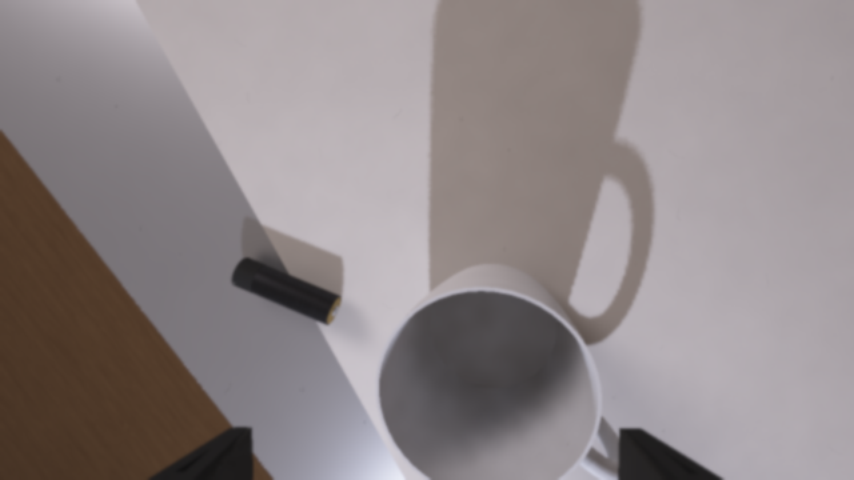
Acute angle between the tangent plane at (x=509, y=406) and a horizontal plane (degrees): 84 degrees
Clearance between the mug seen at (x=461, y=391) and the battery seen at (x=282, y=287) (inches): 2.3 inches
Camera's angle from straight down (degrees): 12 degrees
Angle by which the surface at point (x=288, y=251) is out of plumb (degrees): 90 degrees
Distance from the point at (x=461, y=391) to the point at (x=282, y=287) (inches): 5.2 inches
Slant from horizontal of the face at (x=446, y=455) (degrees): 87 degrees
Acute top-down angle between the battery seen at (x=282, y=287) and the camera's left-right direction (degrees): 20 degrees
